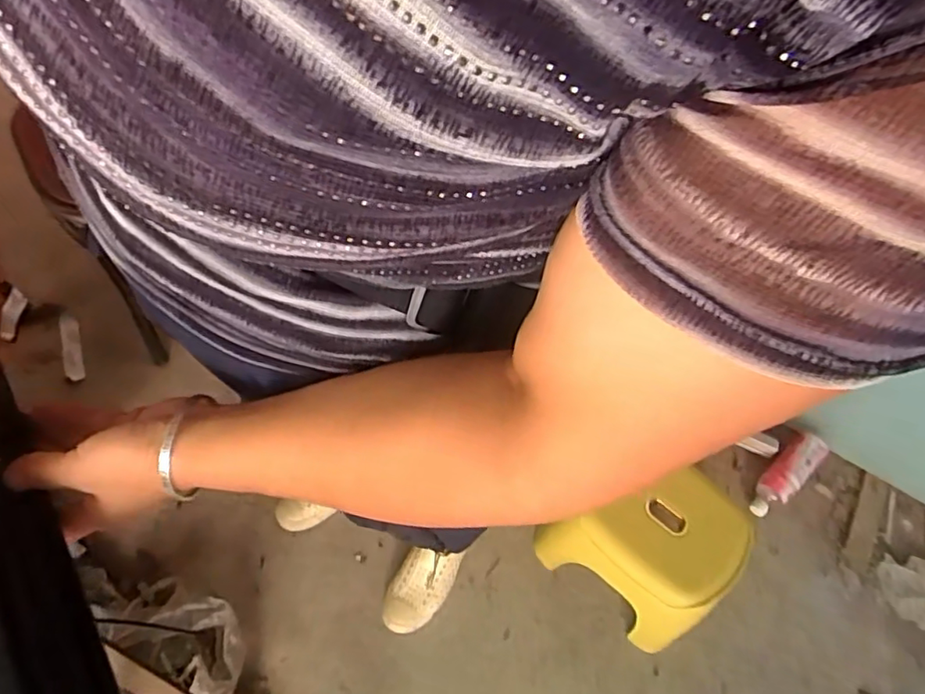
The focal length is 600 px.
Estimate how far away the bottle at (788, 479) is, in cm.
112.3
